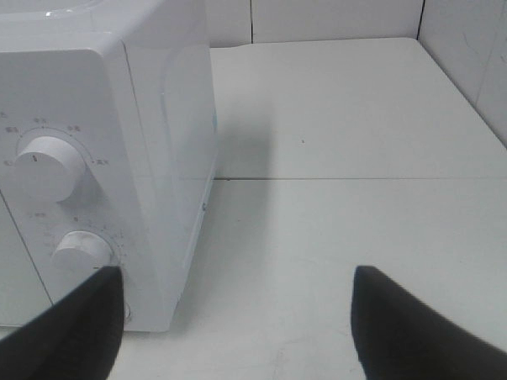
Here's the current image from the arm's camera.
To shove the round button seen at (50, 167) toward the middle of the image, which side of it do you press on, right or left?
Left

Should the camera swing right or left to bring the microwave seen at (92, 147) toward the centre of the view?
Left

